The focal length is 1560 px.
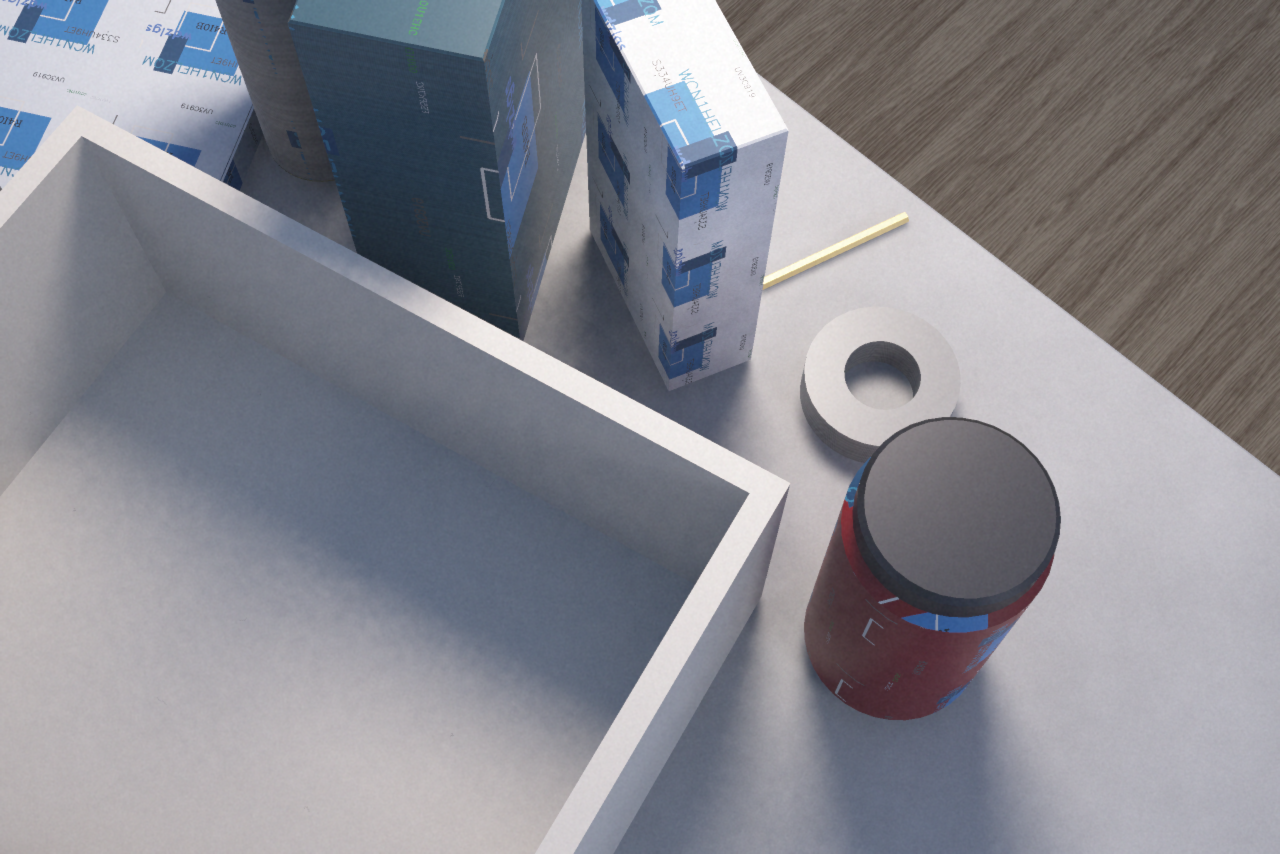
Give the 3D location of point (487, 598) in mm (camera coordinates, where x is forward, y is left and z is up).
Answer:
(625, 61, -69)

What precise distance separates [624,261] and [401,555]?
153mm

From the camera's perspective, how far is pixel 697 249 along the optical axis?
56.6 centimetres

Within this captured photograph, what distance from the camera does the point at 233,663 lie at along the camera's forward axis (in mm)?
613

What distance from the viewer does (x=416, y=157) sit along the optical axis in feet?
1.819

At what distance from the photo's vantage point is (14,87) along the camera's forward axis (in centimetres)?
70.3

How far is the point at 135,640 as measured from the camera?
616mm

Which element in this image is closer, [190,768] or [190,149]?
[190,768]

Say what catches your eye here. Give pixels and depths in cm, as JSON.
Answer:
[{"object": "jar", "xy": [930, 566], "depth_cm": 48.6}]

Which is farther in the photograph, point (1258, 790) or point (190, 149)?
point (190, 149)

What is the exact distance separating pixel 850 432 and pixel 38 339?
1.067ft

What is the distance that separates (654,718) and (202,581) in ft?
0.745

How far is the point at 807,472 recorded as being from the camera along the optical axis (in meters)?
0.652

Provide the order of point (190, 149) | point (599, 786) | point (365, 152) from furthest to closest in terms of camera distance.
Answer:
point (190, 149), point (365, 152), point (599, 786)

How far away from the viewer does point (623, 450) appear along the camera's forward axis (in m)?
0.548

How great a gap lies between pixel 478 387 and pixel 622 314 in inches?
4.97

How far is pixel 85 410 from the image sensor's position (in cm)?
65.7

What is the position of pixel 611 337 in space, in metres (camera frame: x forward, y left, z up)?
(0.678, 0.012, 0.039)
